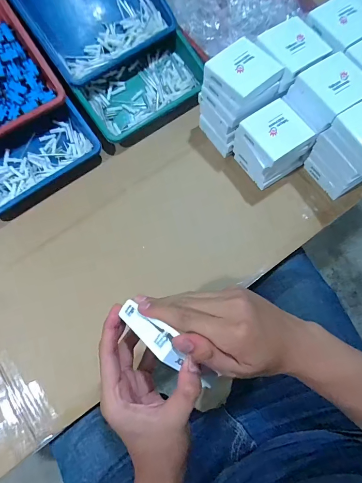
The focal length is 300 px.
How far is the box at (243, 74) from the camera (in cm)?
45.0
